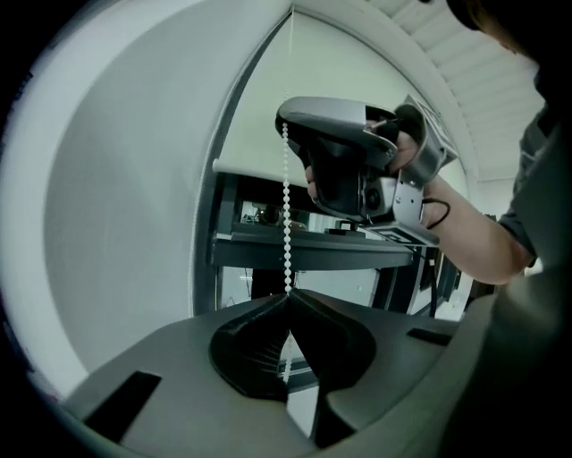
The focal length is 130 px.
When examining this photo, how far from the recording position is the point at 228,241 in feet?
0.96

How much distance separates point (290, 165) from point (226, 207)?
0.535 feet

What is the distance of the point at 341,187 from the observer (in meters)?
0.13

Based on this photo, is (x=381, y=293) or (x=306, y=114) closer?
(x=306, y=114)

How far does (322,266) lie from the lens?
0.36 meters

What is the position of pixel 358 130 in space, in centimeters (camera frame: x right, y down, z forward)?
(6.0, -8.0, 8.9)

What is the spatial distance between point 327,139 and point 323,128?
0.042 ft

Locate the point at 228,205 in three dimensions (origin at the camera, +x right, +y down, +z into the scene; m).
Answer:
(-0.128, -0.049, 0.282)

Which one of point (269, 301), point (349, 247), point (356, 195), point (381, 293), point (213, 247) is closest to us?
point (269, 301)

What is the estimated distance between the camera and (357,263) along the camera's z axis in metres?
0.40

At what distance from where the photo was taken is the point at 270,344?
0.07m

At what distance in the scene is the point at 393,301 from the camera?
1.872 ft

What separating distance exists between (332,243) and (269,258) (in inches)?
7.06

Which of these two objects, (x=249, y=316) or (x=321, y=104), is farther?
(x=321, y=104)

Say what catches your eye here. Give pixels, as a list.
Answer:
- chain (287, 207)

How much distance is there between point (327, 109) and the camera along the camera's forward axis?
0.09 meters

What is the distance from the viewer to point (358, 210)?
0.414 feet

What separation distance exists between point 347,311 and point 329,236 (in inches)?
13.23
